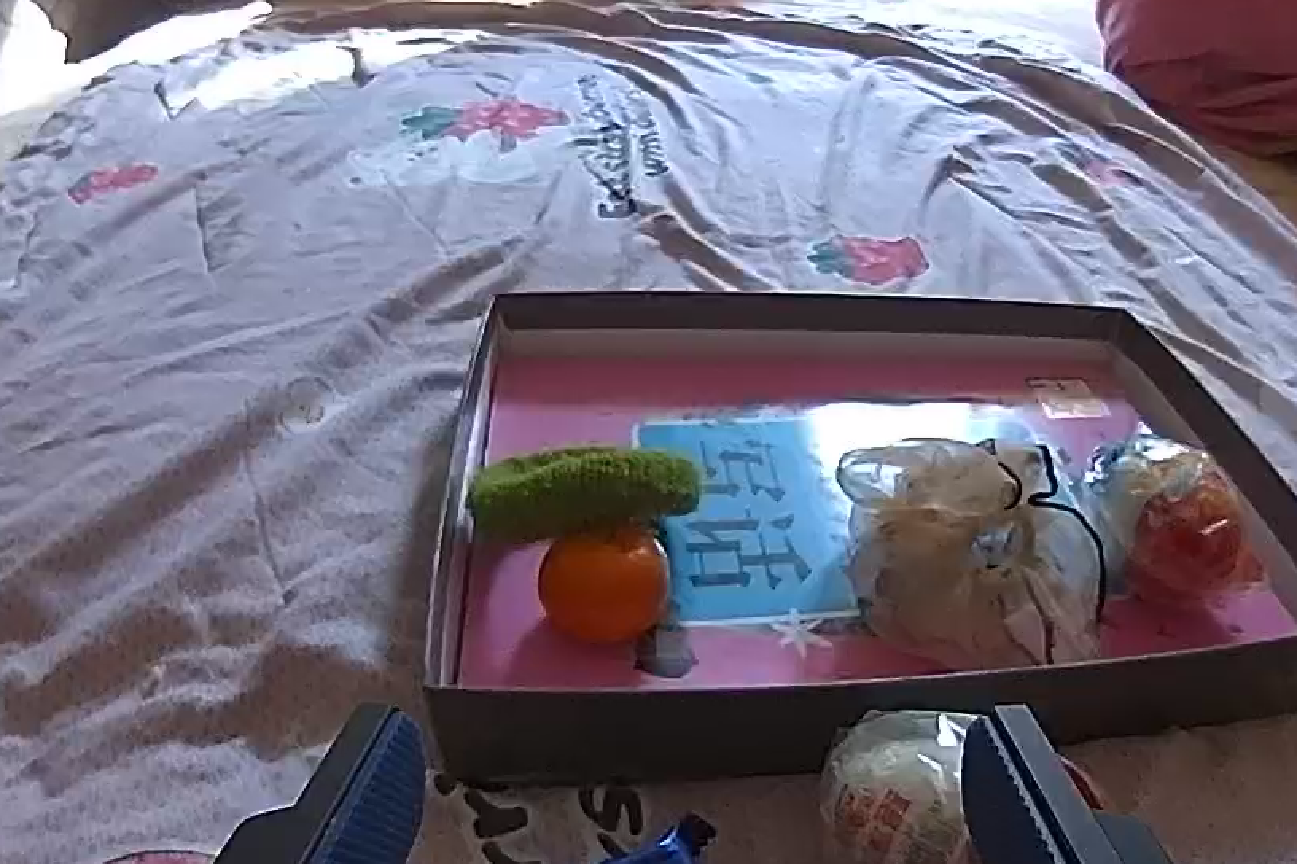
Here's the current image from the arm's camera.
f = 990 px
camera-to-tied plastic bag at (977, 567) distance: 29cm
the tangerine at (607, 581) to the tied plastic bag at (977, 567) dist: 11cm
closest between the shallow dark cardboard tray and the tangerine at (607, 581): the shallow dark cardboard tray
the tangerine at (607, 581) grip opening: 4cm
